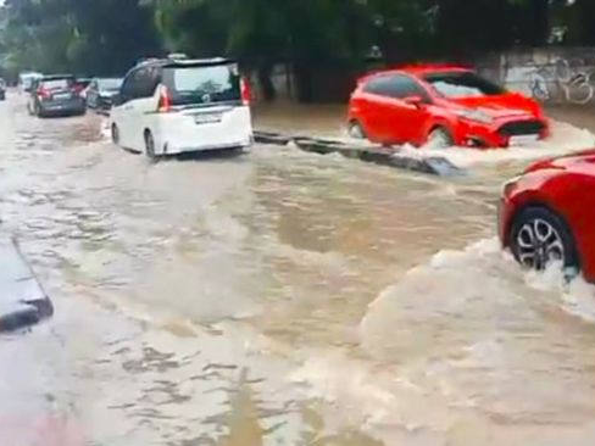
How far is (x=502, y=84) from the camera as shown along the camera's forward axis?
28.7 m

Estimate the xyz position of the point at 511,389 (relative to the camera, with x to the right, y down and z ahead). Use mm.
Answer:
(1125, 875, 6077)

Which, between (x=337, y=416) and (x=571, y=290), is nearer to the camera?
(x=337, y=416)

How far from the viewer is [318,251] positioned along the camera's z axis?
10.3 m

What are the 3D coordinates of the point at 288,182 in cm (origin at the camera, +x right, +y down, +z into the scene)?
(-13, -56, 1592)

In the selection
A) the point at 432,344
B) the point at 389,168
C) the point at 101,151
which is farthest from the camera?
the point at 101,151

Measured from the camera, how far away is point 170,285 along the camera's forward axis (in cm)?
925

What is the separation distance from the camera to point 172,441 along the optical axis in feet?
18.5

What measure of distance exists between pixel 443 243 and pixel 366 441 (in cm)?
509

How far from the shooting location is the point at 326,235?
1121 cm

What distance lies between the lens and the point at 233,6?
32188 millimetres

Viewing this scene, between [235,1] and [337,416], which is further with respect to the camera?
[235,1]

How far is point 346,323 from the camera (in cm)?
763

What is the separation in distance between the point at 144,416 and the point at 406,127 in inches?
493

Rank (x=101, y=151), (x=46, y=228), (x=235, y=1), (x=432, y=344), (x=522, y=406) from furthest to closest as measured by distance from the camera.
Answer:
(x=235, y=1)
(x=101, y=151)
(x=46, y=228)
(x=432, y=344)
(x=522, y=406)

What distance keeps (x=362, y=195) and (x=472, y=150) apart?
129 inches

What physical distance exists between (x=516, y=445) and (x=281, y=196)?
9265 millimetres

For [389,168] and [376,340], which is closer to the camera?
[376,340]

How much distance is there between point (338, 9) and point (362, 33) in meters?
1.50

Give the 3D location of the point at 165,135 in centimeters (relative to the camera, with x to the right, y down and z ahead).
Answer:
(-220, -145, 1935)

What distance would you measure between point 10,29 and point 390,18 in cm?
4351

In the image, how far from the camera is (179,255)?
10596mm

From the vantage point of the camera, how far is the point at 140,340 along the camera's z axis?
24.9 ft
